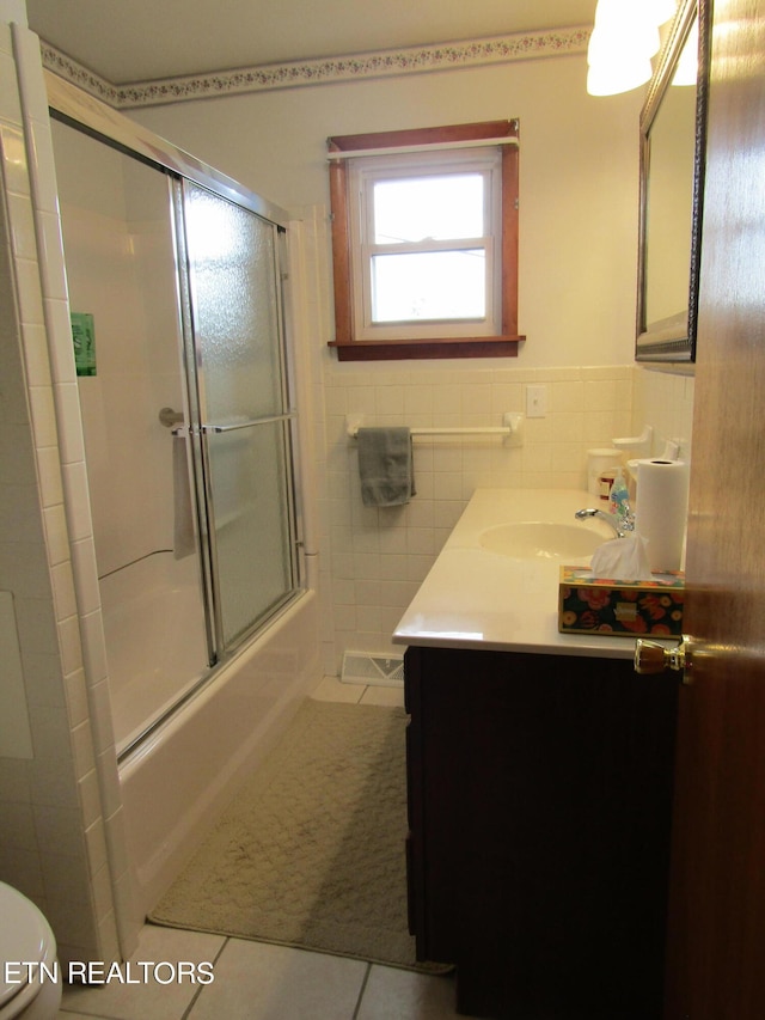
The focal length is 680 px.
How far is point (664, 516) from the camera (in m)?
1.376
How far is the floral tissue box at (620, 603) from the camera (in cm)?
118.9
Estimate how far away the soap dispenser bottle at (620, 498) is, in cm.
183.7
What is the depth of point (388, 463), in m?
2.578
